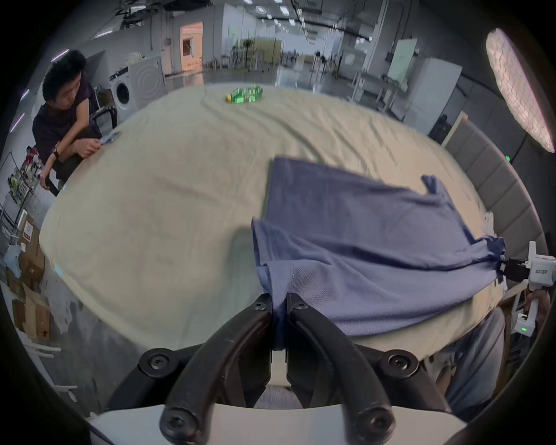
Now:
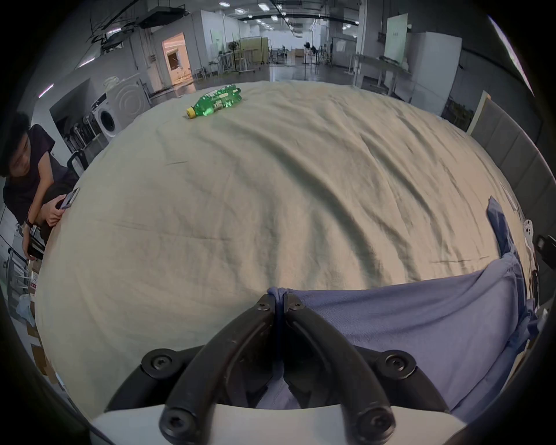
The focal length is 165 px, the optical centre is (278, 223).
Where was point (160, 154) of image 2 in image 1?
[216, 115]
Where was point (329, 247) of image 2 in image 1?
[309, 155]
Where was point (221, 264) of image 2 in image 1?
[265, 154]
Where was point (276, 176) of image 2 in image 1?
[288, 133]
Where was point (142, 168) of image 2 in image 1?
[203, 120]
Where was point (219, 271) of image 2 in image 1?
[264, 156]
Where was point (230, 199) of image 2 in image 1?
[267, 137]
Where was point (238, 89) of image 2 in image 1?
[261, 89]
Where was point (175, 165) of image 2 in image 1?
[230, 122]
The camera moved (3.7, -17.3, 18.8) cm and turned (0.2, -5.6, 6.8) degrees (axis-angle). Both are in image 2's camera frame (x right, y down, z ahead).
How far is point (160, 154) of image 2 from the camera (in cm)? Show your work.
In image 1: (216, 115)
Lens distortion: too large to triangulate
Depth by eye ≈ 24.4 cm
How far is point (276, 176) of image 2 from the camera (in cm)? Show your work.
In image 1: (288, 133)
Lens distortion: too large to triangulate
Depth by eye ≈ 18.6 cm
